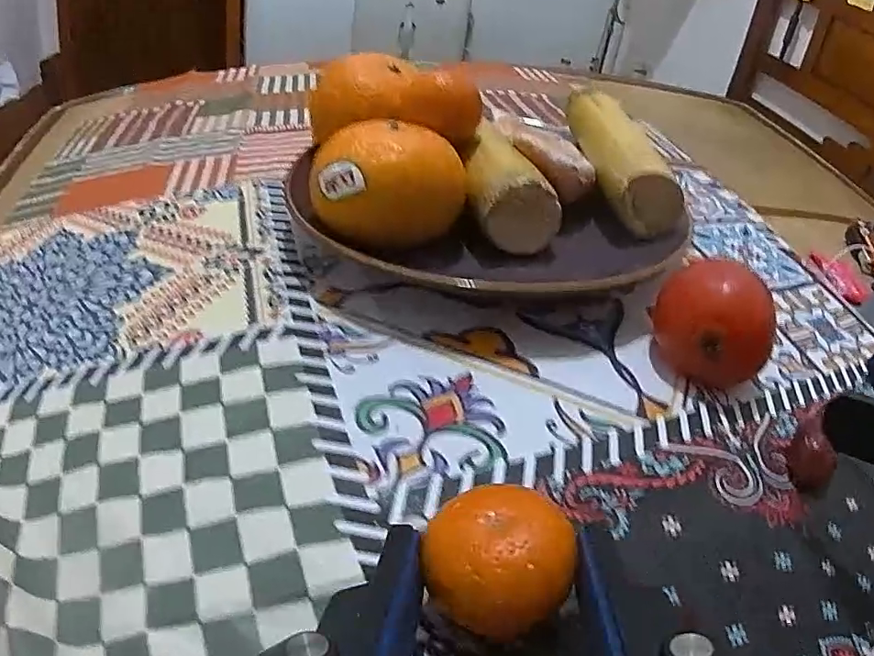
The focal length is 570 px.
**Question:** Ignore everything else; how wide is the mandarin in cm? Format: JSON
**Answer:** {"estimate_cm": 3}

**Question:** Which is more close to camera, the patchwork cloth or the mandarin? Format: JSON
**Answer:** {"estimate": "mandarin"}

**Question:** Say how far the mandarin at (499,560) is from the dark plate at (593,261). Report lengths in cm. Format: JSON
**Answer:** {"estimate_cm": 16}

